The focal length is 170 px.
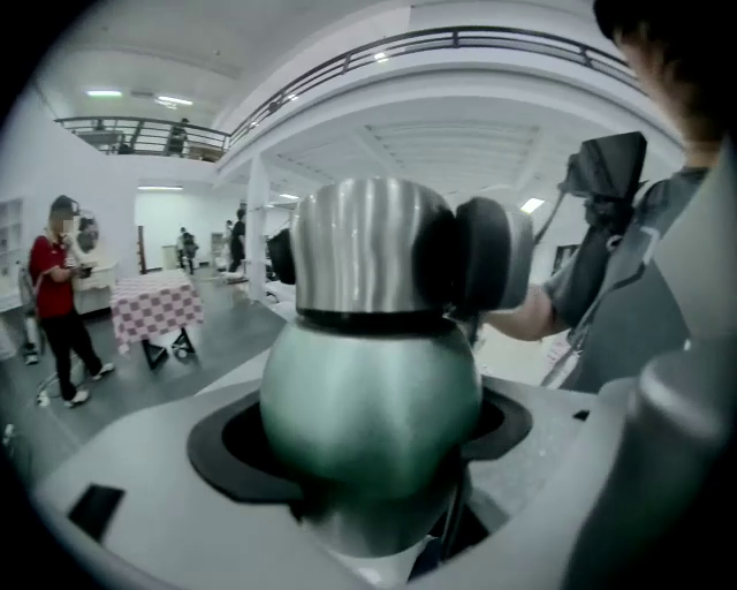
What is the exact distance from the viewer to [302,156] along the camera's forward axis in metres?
2.811

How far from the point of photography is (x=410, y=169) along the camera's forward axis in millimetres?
2937

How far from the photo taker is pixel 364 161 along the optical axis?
2.869m

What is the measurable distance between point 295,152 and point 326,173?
1.257 meters

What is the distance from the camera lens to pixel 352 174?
3.668 meters

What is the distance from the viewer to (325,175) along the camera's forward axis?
3.968 meters

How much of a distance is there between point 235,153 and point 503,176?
5062 mm

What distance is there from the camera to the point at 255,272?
2655 mm

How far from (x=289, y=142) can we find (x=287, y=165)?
1.434 metres

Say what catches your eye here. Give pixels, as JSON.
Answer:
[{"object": "lid", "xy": [363, 249]}, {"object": "travel cup", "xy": [369, 392]}]

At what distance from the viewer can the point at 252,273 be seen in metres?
2.633

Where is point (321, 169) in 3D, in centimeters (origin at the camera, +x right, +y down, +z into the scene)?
(-110.0, -283.3, 355.5)

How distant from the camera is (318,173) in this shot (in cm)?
381.0

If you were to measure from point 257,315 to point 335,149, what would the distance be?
119.25 inches

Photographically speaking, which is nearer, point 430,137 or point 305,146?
point 430,137

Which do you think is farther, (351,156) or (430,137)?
(351,156)

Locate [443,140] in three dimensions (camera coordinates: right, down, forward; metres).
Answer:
(0.962, -1.922, 1.712)
